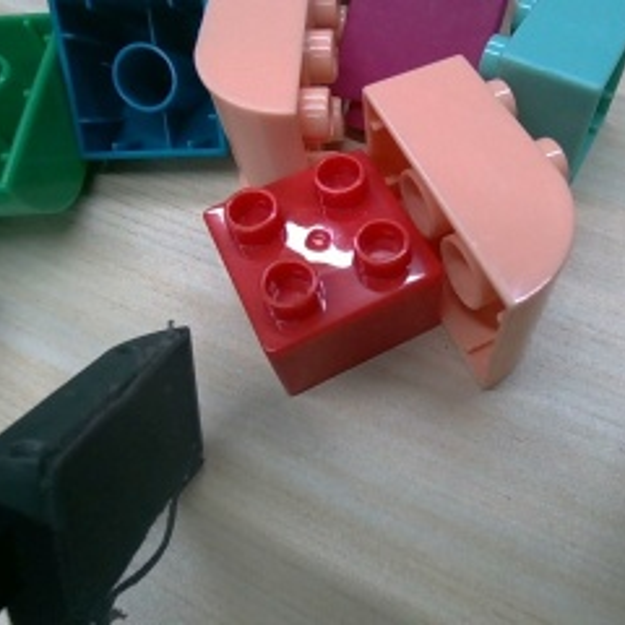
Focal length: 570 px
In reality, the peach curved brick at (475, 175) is 2.3 cm wide.
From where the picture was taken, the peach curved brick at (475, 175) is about 8.6 cm away.
